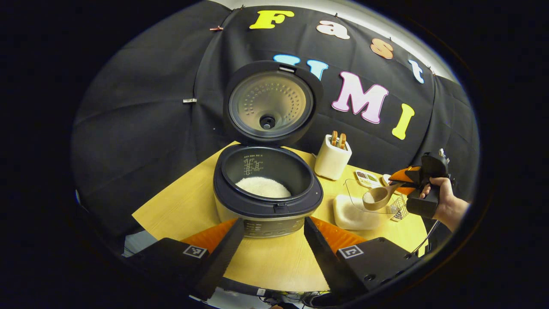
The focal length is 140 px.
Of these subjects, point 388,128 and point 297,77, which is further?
point 388,128

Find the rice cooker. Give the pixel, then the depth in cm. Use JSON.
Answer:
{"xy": [266, 206], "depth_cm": 21.1}

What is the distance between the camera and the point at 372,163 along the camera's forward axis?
2.652ft

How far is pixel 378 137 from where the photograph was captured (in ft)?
2.385

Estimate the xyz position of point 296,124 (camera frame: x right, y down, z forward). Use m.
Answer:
(0.062, -0.103, 0.367)

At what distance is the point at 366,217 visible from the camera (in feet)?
1.084

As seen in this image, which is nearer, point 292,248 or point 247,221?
point 247,221

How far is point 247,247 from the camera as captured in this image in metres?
0.245

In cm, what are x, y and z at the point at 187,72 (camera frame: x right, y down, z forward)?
(-55.9, -62.0, 58.1)

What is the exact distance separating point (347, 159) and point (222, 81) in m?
0.899

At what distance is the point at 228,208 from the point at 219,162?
0.132 metres

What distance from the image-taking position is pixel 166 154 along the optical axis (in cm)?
66.7

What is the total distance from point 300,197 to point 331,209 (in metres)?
0.262

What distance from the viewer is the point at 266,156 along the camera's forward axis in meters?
0.398

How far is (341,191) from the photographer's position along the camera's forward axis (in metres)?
0.520

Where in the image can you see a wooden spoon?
(380, 197)

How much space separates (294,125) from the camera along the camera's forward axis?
0.369 metres

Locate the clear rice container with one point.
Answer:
(358, 206)

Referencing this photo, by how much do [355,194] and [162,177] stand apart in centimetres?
109.6

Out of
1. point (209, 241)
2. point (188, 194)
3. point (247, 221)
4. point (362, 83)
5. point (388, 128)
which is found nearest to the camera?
point (209, 241)

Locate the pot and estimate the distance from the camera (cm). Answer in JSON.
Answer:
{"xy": [263, 186], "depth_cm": 38.4}
